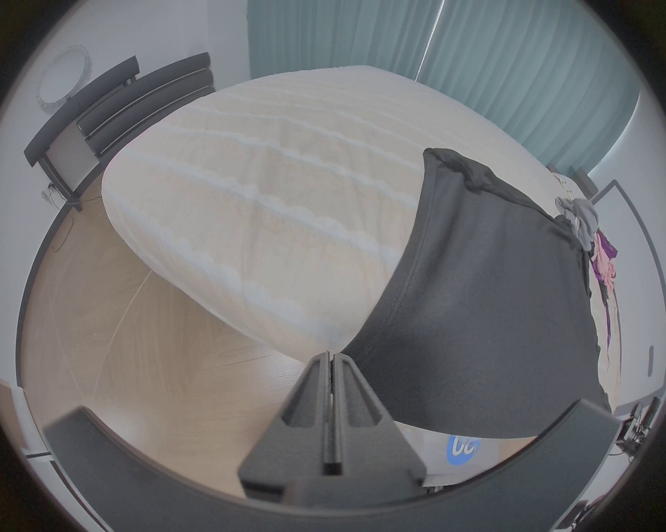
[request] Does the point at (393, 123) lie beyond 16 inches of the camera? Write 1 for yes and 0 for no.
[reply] 0
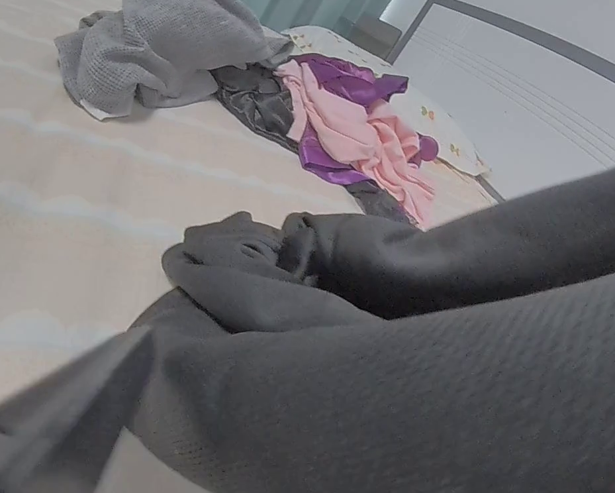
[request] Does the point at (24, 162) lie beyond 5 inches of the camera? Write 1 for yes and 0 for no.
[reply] 1
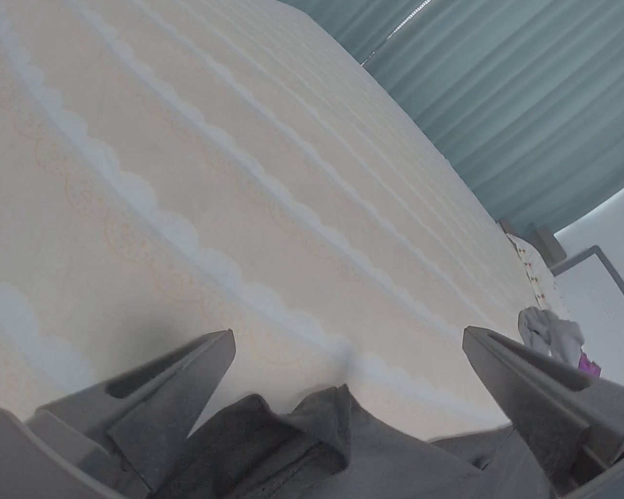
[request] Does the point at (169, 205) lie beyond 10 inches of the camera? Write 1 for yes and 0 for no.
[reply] 0
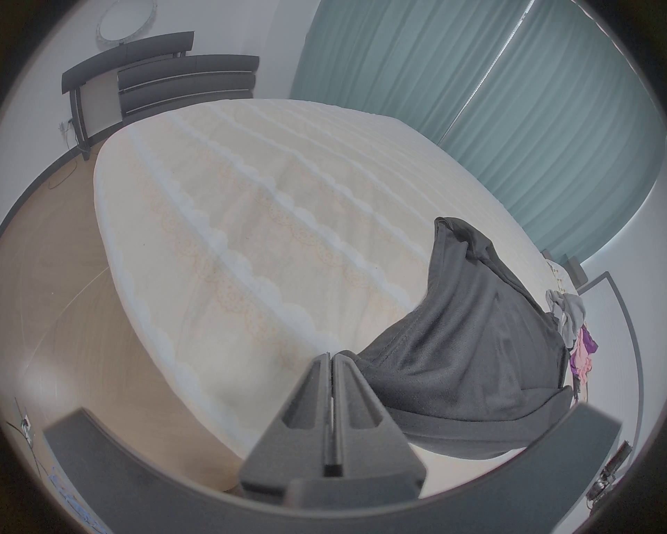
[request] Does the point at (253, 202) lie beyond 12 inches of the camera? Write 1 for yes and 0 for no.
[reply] 0
